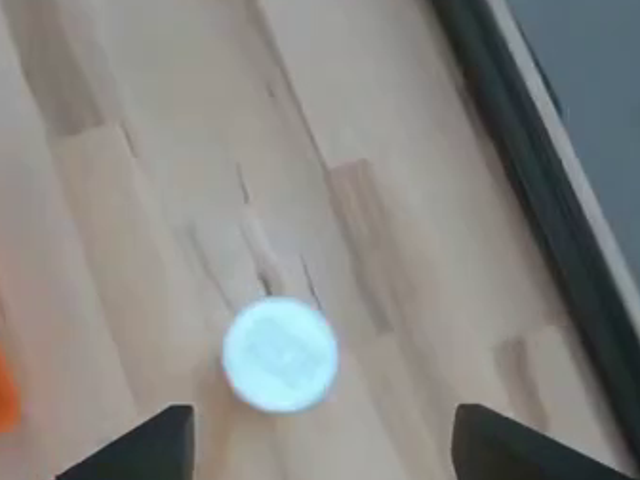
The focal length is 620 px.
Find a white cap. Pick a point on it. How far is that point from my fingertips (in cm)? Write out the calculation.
Where the fingertips would meet: pixel (325, 428), depth ≈ 10.9 cm
White cap: pixel (279, 343), depth ≈ 23.8 cm
Ahead = object depth − fingertip depth = 23.8 − 10.9 = 12.9 cm
Right of the fingertips ≈ -0.5 cm
Down from the fingertips ≈ -1.0 cm
Distance = √(ahead² + right² + down²) = √(12.9² + (-0.5)² + (-1.0)²) = 12.9 cm
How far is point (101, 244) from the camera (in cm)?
30.2
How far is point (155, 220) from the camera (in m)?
0.308
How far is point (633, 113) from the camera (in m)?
1.327
